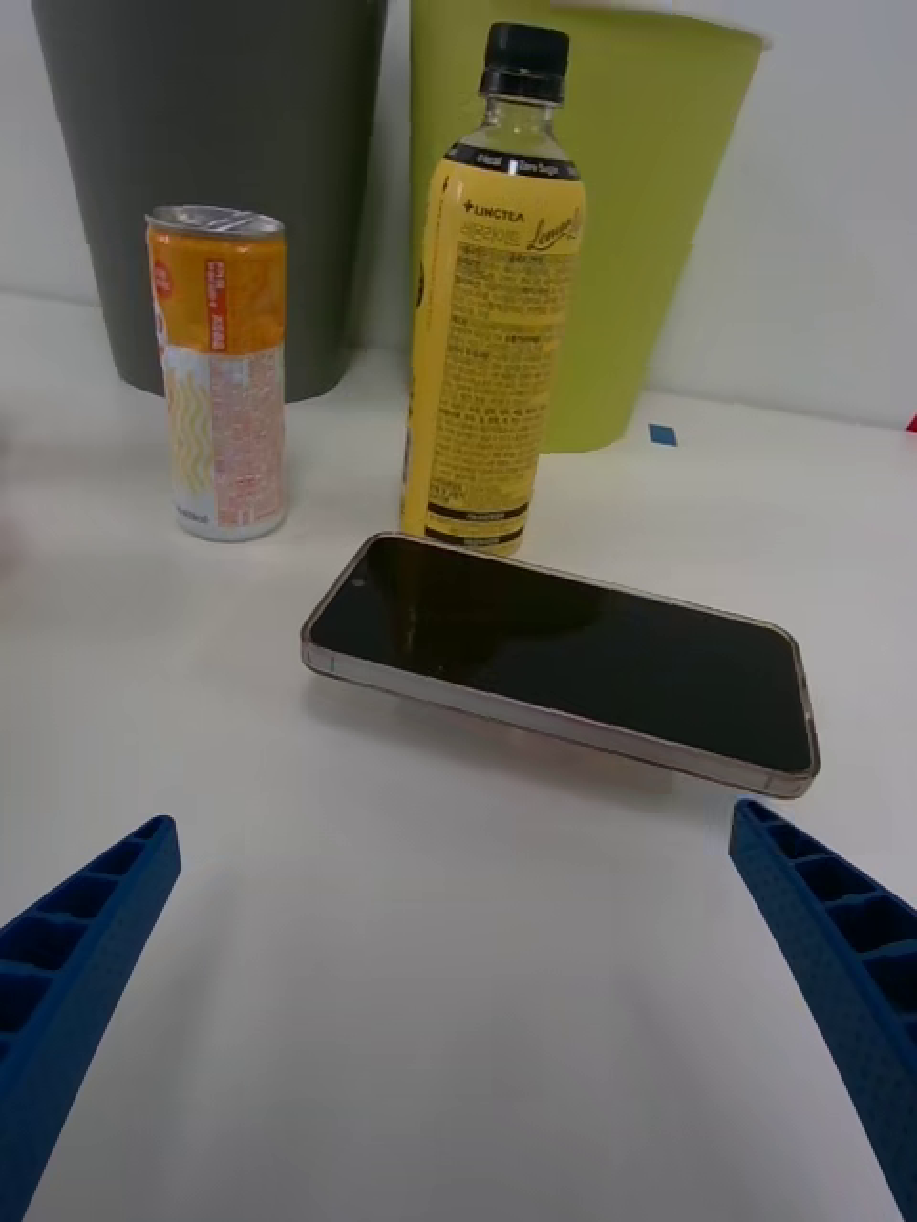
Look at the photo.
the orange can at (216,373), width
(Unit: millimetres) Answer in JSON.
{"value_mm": 49}

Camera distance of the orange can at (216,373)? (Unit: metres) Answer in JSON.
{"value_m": 0.300}

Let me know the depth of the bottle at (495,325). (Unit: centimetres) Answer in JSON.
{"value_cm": 29.2}

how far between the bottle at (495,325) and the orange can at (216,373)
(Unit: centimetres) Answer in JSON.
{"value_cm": 11.3}

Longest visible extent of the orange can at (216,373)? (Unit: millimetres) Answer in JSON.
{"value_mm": 138}

